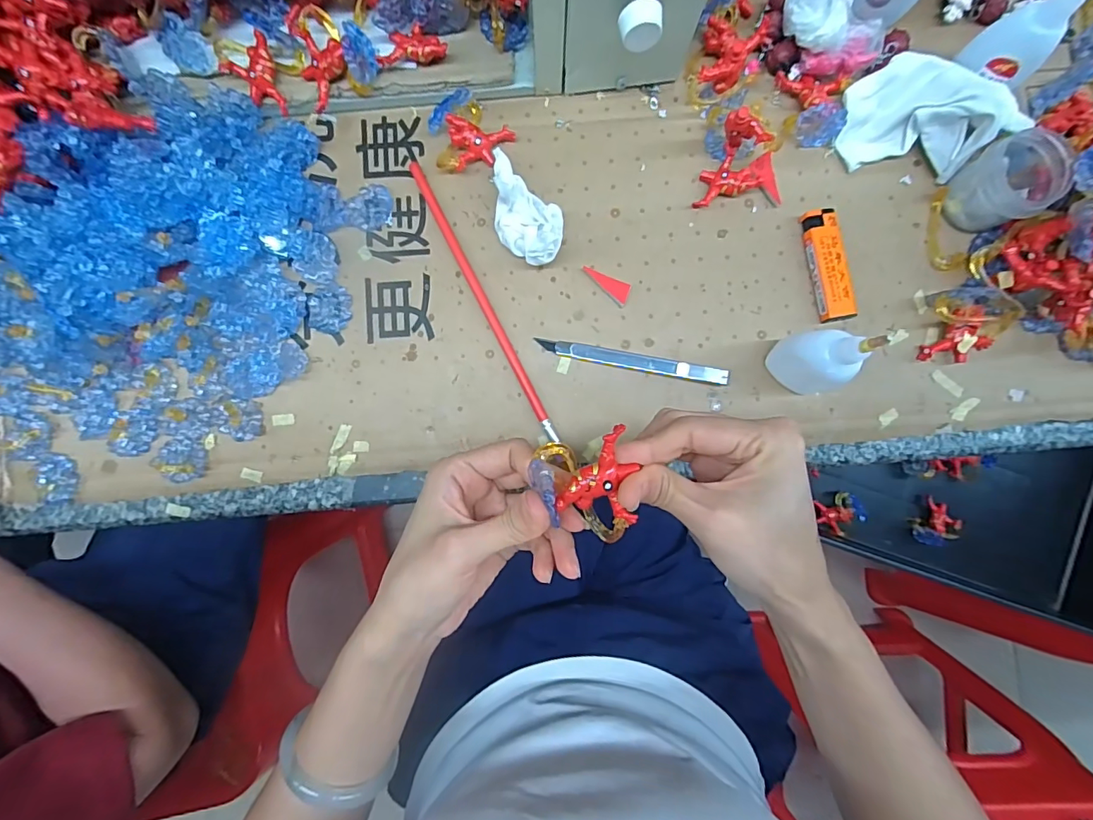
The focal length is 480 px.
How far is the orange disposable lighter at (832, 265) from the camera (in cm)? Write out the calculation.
Edge pixels: (816, 209), (840, 320)
Physical size across the line of sight ≈ 8.2 cm
Size in the image = sqrt((840 - 816)^2 + (320 - 209)^2) = 114 px
Depth = focal length * physical size / size in the image = 480 * 8.2 / 114 = 34.5 cm
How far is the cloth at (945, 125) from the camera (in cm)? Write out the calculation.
Edge pixels: (845, 122), (1034, 123)
Physical size across the line of sight ≈ 13.4 cm
Size in the image = sqrt((1034 - 845)^2 + (123 - 122)^2) = 189 px
Depth = focal length * physical size / size in the image = 480 * 13.4 / 189 = 34.0 cm
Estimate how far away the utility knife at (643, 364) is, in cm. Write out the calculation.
Edge pixels: (539, 344), (729, 379)
Physical size across the line of sight ≈ 14.0 cm
Size in the image = sqrt((729 - 539)^2 + (379 - 344)^2) = 193 px
Depth = focal length * physical size / size in the image = 480 * 14.0 / 193 = 34.8 cm
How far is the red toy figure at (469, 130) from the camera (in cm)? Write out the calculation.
Edge pixels: (432, 110), (492, 164)
Physical size across the line of sight ≈ 5.8 cm
Size in the image = sqrt((492 - 432)^2 + (164 - 110)^2) = 81 px
Depth = focal length * physical size / size in the image = 480 * 5.8 / 81 = 34.4 cm
